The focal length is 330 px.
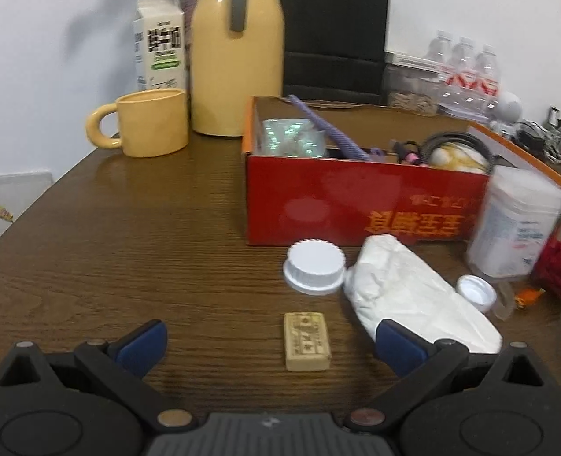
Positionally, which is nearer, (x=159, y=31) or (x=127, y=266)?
(x=127, y=266)

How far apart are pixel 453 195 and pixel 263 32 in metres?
0.33

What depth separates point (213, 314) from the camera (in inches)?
7.26

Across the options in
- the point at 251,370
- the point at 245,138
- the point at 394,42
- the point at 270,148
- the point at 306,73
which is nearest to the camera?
the point at 251,370

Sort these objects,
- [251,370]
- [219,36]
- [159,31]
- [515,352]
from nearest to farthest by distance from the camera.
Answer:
[515,352] → [251,370] → [219,36] → [159,31]

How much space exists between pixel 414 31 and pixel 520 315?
64.6 cm

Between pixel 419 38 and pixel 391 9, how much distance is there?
0.09 metres

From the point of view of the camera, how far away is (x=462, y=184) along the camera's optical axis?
217 millimetres

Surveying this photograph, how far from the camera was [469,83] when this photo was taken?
589 millimetres

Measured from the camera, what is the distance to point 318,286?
200 millimetres

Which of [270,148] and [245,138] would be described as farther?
[270,148]

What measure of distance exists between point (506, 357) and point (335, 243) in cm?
17.3

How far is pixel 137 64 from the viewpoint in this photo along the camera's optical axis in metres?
0.49

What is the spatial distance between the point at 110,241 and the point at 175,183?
4.41 inches

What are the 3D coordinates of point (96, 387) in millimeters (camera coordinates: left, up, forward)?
(49, -43, 70)

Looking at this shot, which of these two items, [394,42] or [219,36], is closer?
[219,36]

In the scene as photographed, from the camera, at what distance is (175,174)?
1.144 feet

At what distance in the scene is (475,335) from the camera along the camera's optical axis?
16.1 cm

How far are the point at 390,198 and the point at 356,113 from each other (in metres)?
0.23

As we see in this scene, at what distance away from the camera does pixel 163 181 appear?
0.33 meters

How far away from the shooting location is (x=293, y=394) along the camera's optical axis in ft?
0.47

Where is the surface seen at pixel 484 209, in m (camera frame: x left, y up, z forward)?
(-0.150, 0.015, 0.209)

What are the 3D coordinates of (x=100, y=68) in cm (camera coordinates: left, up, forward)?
(41.3, 37.5, 61.4)
